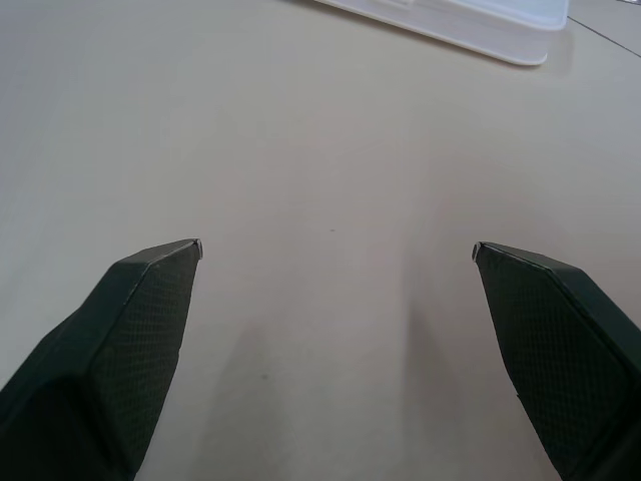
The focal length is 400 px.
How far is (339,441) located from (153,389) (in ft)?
0.172

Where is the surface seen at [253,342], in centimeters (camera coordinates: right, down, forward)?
(-1.8, 3.0, 11.7)

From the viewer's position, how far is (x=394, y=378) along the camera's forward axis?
0.112 metres

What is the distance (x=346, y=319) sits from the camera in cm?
12.4

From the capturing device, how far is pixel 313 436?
0.333ft

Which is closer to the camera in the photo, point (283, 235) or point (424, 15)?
point (283, 235)

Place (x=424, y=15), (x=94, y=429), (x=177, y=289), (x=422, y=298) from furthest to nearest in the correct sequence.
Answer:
(x=424, y=15) → (x=422, y=298) → (x=177, y=289) → (x=94, y=429)

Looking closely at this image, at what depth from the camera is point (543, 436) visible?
0.070 metres

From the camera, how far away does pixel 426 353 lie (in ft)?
0.383

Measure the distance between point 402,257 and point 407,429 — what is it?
2.28 inches

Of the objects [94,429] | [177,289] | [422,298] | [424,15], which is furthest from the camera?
[424,15]

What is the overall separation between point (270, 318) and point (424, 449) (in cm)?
5.5

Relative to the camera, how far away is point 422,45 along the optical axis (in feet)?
0.767

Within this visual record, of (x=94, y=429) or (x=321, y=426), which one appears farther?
(x=321, y=426)

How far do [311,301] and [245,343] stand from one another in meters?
0.025

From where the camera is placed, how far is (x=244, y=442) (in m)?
0.099

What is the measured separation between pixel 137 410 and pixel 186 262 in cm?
3.4

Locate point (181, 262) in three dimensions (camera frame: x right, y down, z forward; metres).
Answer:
(-0.029, 0.005, 0.086)

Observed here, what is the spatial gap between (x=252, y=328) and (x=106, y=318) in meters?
0.063

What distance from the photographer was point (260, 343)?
11.7 cm

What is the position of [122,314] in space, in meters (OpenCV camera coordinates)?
(-0.030, 0.011, 0.061)

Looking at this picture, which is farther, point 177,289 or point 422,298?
point 422,298

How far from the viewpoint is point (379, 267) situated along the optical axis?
138mm
